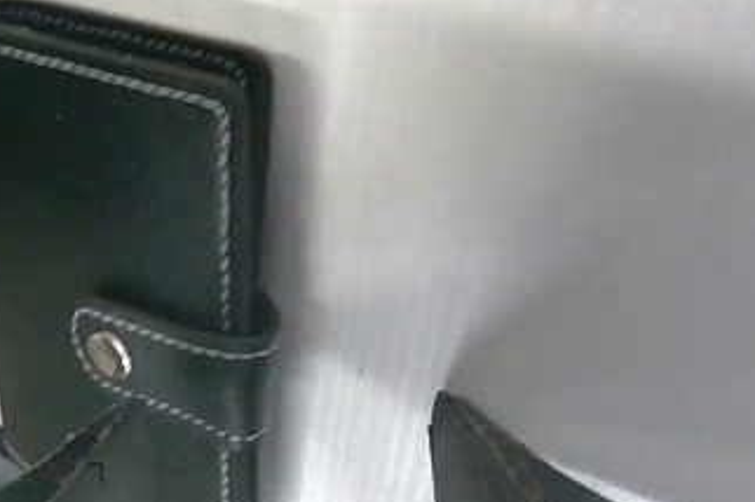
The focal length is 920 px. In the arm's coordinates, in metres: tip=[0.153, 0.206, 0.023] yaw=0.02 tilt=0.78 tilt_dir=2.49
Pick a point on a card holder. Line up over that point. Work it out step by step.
Card holder: pixel (116, 139)
Spot straight below the gripper: (353, 373)
Offset right in the picture ≈ -0.033 m
Offset up in the picture ≈ 0.041 m
Picture right, in the arm's axes = (cos(yaw), sin(yaw)) = (cos(0.02), sin(0.02)) = (1.000, 0.020)
Picture up, in the arm's axes = (-sin(yaw), cos(yaw)) = (-0.020, 1.000)
Move = offset right * picture right + offset up * picture up = -0.033 * (1.000, 0.020) + 0.041 * (-0.020, 1.000) = (-0.034, 0.040) m
Goal = tip + move = (0.153, 0.206) + (-0.034, 0.040) = (0.119, 0.246) m
Distance to move = sqrt((-0.034)^2 + 0.040^2) = 0.052 m
Already lined up (within 0.02 m)? 0.052 >= 0.02, so no
